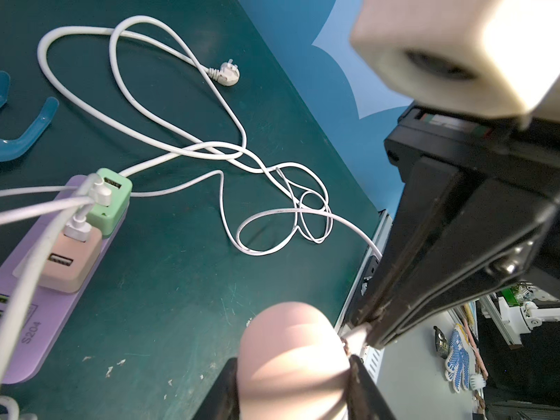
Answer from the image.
What depth would a depth sensor at the camera report for the pink adapter at [68, 268]? Measure in mm.
164

With the green adapter at [109, 203] as zero, what's the depth of the spot at [93, 32]? Measure in mm.
139

Depth of the spot at [315, 263] minus depth of the purple power strip at [47, 323]? Measure in mm.
240

How far is the spot at [463, 204] from me, looking through this camera? Measure in mm.
96

Estimate depth: the spot at [433, 362]. Measure in mm.
533

Looking at this photo, what's the depth of the spot at [76, 388]? Measure in mm.
191

